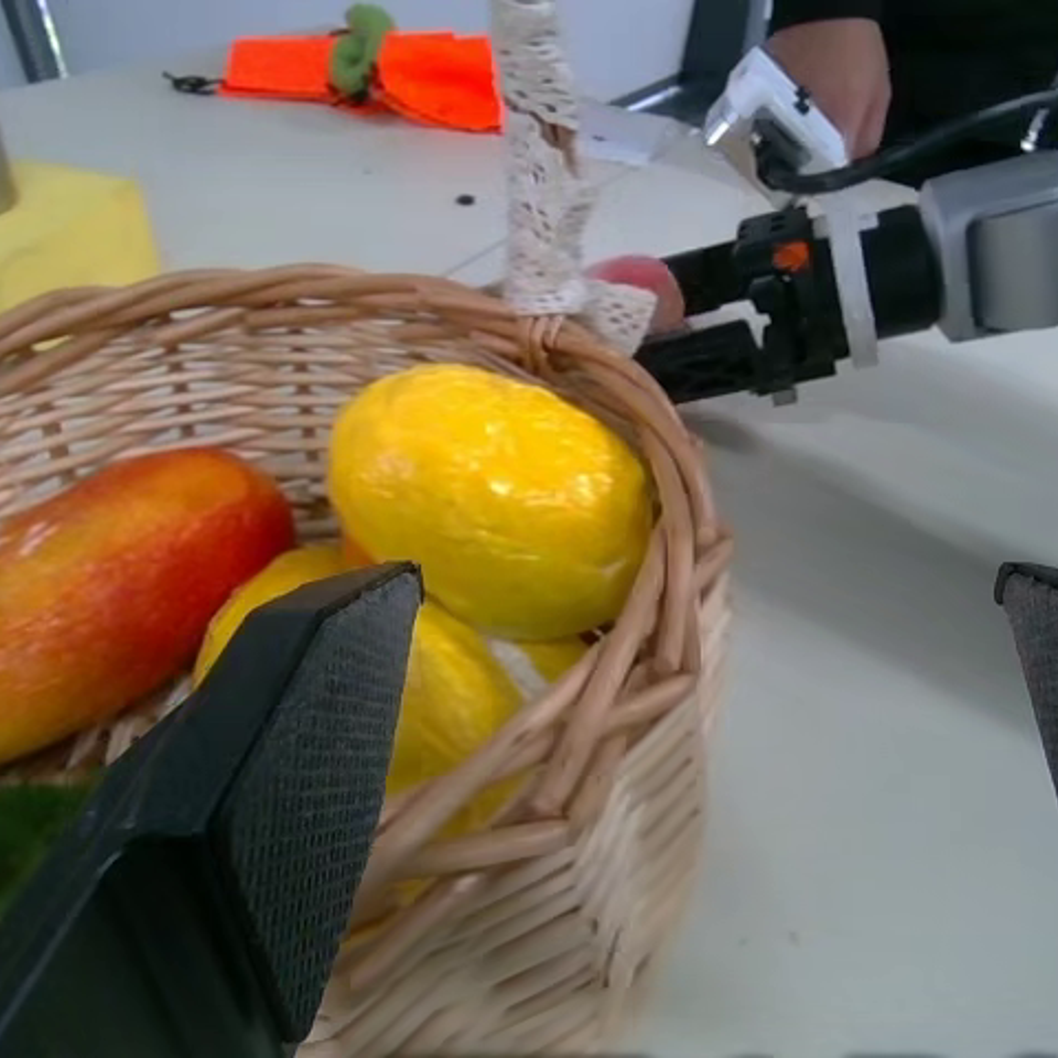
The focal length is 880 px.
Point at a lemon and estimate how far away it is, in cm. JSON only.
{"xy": [472, 474], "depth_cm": 18.1}
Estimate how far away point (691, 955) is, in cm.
20.2
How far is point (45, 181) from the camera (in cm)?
40.3
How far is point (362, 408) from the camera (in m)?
0.192
